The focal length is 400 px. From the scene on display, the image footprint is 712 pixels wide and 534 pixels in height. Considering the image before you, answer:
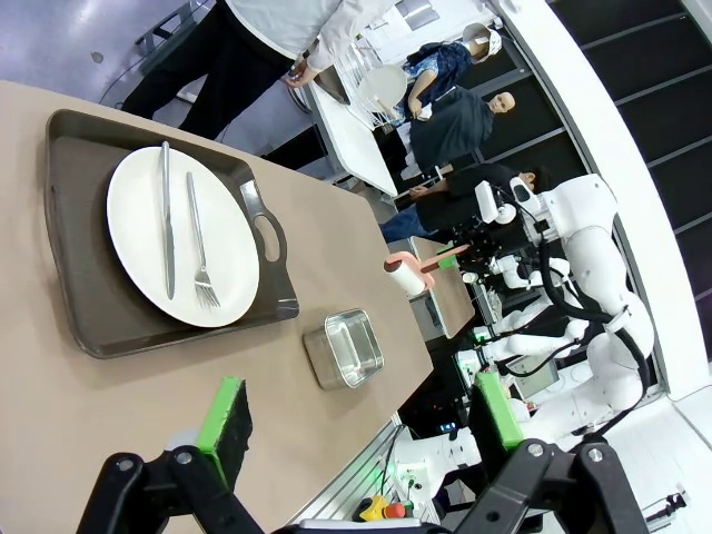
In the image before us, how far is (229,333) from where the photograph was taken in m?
0.515

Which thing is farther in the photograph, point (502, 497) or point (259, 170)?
point (259, 170)

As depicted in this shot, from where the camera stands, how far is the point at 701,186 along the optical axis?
3.088 meters

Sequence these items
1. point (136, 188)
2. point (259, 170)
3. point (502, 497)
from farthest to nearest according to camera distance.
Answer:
point (259, 170) → point (136, 188) → point (502, 497)

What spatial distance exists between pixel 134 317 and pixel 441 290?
199.9cm

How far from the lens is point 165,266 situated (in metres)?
0.439

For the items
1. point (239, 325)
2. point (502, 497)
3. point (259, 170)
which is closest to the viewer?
point (502, 497)

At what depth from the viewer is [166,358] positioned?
405 mm

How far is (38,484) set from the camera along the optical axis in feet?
0.723

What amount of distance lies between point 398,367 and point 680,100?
14.659 feet

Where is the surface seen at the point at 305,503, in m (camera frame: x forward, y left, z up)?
(0.494, 0.069, -0.317)

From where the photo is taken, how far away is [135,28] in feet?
5.404

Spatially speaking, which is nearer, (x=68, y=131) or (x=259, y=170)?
(x=68, y=131)

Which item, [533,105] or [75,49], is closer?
[75,49]

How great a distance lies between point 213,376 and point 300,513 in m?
0.390

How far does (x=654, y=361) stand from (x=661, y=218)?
5.197ft

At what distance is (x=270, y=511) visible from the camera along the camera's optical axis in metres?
0.435

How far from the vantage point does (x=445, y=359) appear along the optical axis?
82.08 inches

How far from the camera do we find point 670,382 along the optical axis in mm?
3378

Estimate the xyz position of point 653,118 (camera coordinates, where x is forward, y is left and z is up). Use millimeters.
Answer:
(3227, -3157, 1638)

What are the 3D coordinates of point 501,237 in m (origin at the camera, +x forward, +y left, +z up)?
(0.662, -0.250, 0.061)

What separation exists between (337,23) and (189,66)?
51.5cm

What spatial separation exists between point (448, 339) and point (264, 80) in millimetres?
1623
